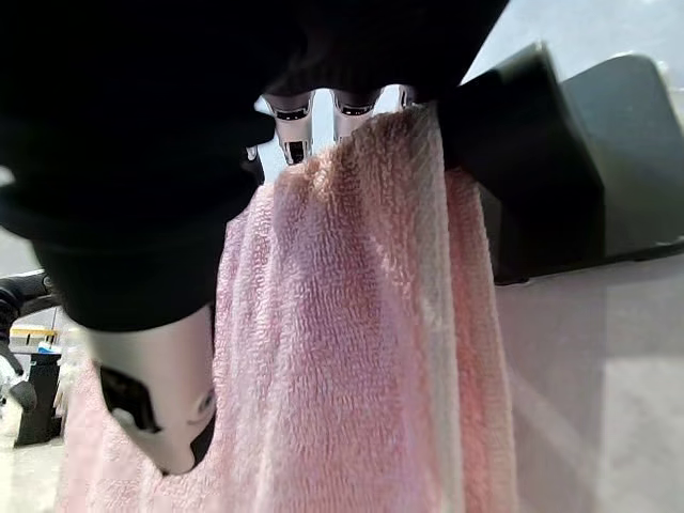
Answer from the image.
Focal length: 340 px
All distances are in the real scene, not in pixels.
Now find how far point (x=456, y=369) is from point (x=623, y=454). Around 82 mm.
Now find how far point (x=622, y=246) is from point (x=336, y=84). Around 122 mm.
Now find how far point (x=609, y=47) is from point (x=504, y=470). Around 215 mm.
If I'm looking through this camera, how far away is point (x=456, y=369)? Around 108 mm.
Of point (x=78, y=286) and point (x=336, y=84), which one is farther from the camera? Point (x=336, y=84).
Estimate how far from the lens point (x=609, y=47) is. Around 175 mm.
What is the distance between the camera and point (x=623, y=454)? Around 126 mm.
